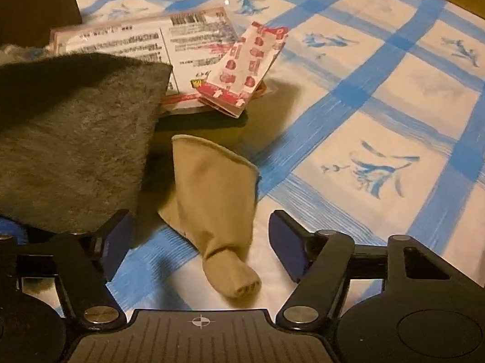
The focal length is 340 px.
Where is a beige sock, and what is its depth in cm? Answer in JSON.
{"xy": [215, 203], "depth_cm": 17.9}
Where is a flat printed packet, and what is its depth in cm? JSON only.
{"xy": [151, 43], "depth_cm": 24.0}
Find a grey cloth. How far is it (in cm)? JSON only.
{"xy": [42, 134], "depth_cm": 18.4}
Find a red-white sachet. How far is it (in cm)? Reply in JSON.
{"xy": [247, 66], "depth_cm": 21.4}
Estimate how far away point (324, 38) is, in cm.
32.4
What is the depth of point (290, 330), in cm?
5.4
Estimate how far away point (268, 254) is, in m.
0.187
